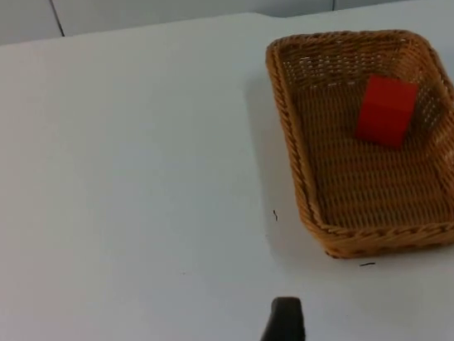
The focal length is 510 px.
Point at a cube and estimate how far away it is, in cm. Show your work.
Pixel: (388, 104)
Opposite edges: (378, 143), (395, 78)
Span in pixels = sqrt((395 - 378)^2 + (143 - 78)^2) = 67 px
True span ≈ 6.8 cm
Distance from the camera = focal length * true span / span in pixels = 510 * 6.8 / 67 = 51.8 cm
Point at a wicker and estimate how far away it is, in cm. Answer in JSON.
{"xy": [371, 199], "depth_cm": 49.9}
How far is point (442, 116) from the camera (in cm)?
53.0
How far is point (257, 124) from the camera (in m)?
0.591
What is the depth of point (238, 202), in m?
0.515
